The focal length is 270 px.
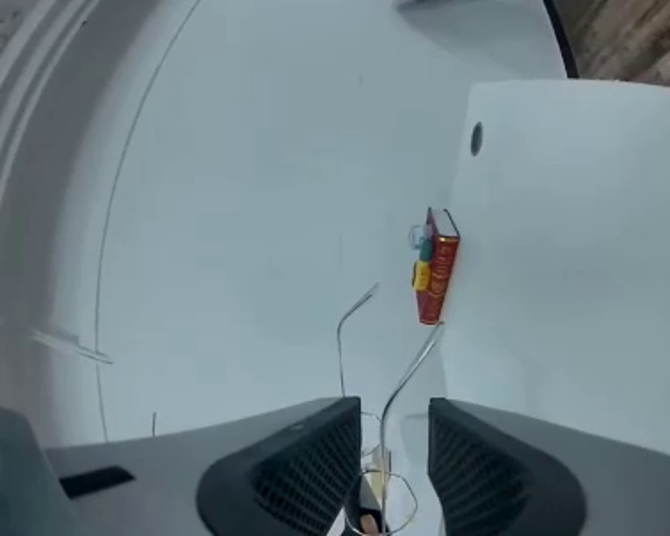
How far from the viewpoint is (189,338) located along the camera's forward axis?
3.083 feet

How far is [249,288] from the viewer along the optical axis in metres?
0.935

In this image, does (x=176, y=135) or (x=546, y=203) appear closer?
(x=546, y=203)

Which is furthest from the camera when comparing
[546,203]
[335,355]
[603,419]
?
[335,355]

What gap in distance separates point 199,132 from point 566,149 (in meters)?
1.193

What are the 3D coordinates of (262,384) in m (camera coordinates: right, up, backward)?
(-0.264, -0.402, -0.908)

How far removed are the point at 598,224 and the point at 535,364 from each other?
0.156m

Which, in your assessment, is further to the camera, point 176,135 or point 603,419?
point 176,135

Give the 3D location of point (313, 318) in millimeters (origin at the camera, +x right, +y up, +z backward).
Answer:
(-74, -171, -911)

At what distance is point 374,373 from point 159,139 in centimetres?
125.9

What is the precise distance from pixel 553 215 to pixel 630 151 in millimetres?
105

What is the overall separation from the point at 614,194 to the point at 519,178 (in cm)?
16.4

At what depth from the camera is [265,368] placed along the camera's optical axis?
911 millimetres

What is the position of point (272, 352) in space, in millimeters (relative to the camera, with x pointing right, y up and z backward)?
(-218, -287, -913)

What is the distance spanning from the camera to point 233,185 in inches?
38.07

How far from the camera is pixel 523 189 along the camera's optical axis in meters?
0.274

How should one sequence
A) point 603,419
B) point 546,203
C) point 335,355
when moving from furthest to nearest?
point 335,355 > point 546,203 > point 603,419

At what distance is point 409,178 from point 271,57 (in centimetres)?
79.9

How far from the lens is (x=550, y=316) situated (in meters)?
0.207

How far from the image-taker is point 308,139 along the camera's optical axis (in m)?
0.957

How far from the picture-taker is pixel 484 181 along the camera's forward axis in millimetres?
407

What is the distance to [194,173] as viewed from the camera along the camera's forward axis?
984mm
